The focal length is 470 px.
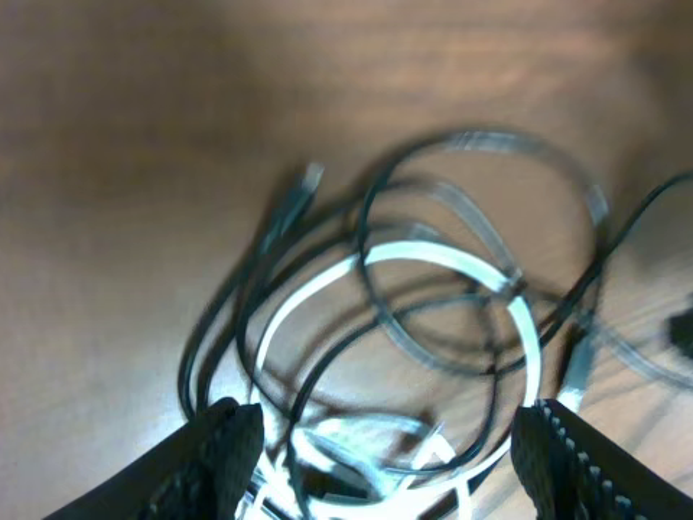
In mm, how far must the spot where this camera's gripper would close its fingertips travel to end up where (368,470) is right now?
130

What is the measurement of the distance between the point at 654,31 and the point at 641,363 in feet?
0.635

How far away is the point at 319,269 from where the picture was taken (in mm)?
205

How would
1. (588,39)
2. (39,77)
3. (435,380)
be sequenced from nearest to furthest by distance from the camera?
(39,77) < (435,380) < (588,39)

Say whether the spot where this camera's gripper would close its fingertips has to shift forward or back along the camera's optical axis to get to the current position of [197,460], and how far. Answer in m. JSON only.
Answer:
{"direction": "back", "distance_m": 0.017}

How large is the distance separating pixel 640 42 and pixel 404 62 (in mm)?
150

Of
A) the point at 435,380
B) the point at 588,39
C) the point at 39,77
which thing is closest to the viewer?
the point at 39,77

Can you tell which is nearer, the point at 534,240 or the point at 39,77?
the point at 39,77

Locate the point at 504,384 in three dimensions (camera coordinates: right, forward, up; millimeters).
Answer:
(79, 228, -63)

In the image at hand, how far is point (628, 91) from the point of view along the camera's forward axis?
25.1 cm

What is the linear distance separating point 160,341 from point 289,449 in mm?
69

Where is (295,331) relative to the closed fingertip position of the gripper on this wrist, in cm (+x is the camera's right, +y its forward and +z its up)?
(-2.9, 10.8, 0.3)

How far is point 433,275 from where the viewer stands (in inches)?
8.62

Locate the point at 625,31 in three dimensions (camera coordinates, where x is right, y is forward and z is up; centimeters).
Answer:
(15.8, 25.1, 13.0)

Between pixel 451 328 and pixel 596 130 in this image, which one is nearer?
pixel 451 328

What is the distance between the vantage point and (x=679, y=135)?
0.855 feet

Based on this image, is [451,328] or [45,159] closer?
[45,159]

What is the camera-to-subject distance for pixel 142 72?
0.618 ft

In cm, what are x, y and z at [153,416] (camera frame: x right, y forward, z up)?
(-7.4, 18.8, -6.1)

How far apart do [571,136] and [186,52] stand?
19.0cm

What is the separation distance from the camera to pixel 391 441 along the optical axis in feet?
0.698

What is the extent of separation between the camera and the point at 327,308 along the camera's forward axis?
20.6 centimetres

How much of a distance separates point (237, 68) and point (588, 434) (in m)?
0.184

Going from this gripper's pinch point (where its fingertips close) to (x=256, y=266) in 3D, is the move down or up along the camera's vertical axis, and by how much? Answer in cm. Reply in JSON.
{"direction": "up", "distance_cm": 3.1}

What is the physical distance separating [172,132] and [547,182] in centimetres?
17.9

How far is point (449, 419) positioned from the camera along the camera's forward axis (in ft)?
0.723

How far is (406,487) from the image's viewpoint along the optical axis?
0.703ft
